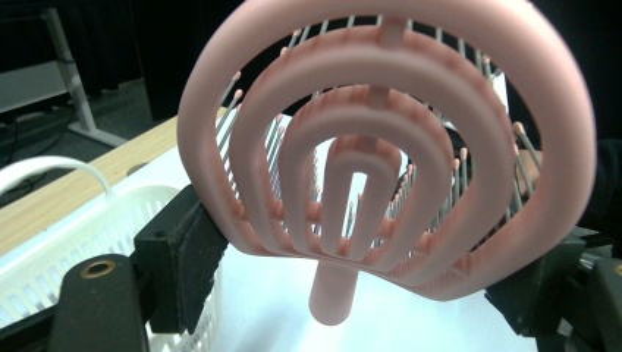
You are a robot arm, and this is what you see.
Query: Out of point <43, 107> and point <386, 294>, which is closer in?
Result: point <386, 294>
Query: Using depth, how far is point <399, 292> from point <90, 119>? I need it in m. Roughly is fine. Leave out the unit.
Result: 1.9
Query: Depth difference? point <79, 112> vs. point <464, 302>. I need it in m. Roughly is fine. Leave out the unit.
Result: 1.3
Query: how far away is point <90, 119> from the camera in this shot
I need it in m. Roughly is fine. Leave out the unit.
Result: 1.7
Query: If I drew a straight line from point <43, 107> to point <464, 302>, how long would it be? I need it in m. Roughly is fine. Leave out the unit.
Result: 2.3
